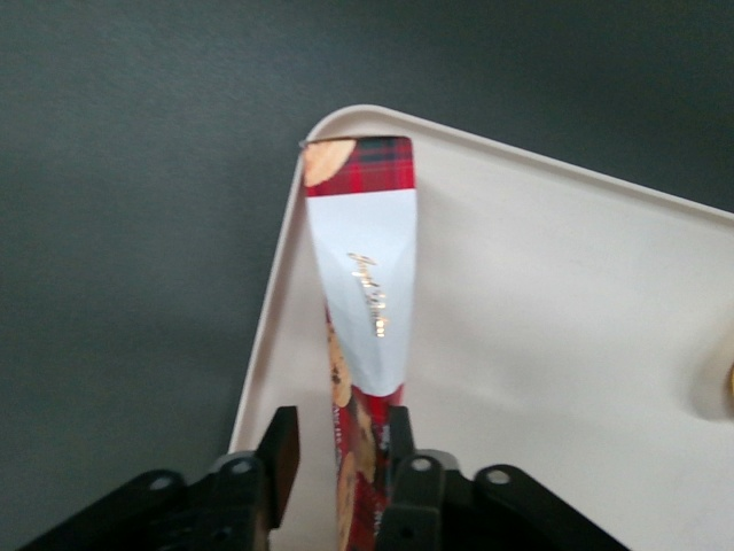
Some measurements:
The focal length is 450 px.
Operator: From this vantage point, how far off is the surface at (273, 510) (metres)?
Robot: I'd estimate 0.123 metres.
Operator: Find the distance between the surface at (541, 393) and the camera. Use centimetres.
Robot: Around 26.9 centimetres.
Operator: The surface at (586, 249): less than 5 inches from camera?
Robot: no
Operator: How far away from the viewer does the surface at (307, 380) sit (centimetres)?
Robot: Roughly 25.9 centimetres.
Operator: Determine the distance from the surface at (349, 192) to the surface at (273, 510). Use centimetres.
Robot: Roughly 10.5 centimetres in a straight line.
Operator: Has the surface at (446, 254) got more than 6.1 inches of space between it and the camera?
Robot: yes
